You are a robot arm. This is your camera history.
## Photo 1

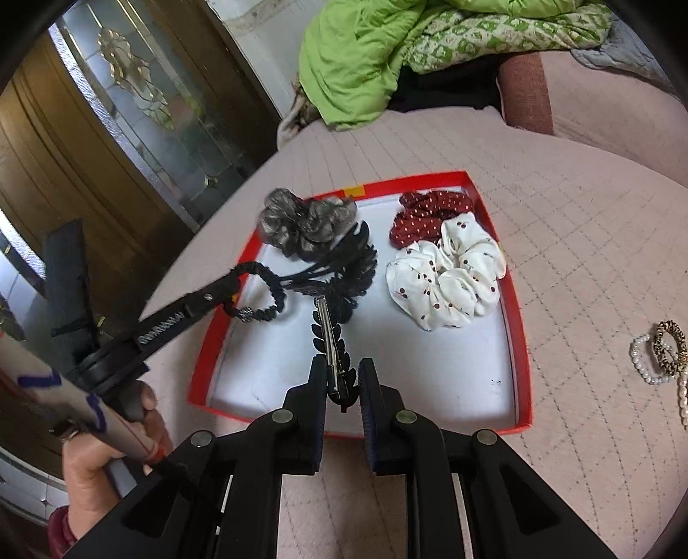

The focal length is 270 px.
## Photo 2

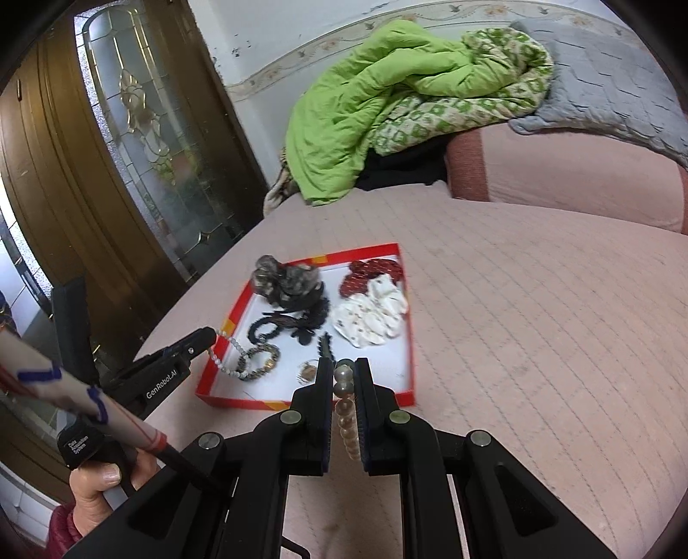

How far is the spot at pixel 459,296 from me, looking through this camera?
About 32.5 cm.
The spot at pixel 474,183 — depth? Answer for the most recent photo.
The depth is 52.0 cm.
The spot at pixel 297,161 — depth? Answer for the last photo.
That's 71.3 cm.
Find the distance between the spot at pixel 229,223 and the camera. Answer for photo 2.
Around 103.5 cm.
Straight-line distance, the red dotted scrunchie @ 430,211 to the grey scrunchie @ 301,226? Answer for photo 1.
11.9 cm
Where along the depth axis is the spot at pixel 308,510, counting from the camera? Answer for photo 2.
Roughly 17.9 cm from the viewpoint.
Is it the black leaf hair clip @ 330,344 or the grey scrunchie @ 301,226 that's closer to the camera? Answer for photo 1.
I'd say the black leaf hair clip.
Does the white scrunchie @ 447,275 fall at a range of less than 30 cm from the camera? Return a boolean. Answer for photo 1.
true
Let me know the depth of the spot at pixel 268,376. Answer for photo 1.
Estimated at 21.3 cm.
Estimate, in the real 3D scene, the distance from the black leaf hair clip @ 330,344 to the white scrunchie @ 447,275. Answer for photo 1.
approx 9.9 cm
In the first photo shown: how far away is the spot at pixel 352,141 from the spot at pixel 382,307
Straight line: 39.5 cm.
